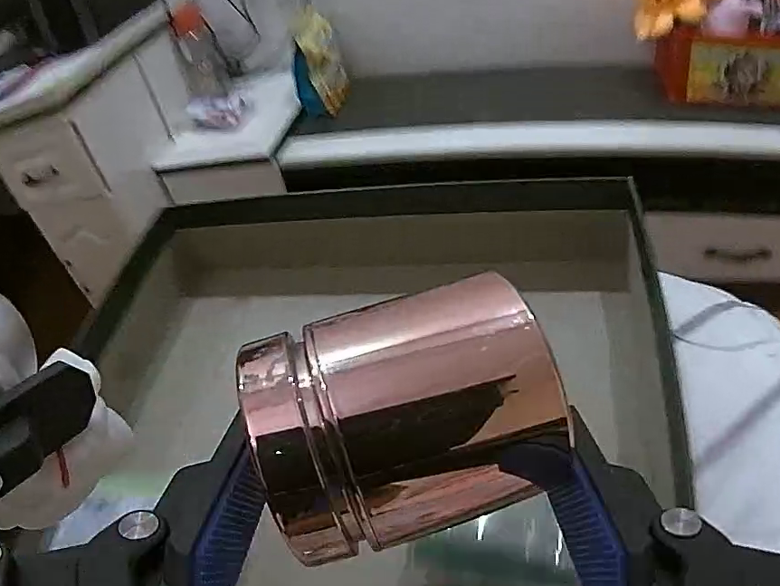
<question>For my lab report, what is the width of the rose-gold canister? No need to be exact. Tell me briefly.</question>
<answer>Just about 5 cm.</answer>
<question>What's the camera's distance to the rose-gold canister? No need to be exact. Tell me briefly.</question>
<answer>Roughly 8 cm.</answer>
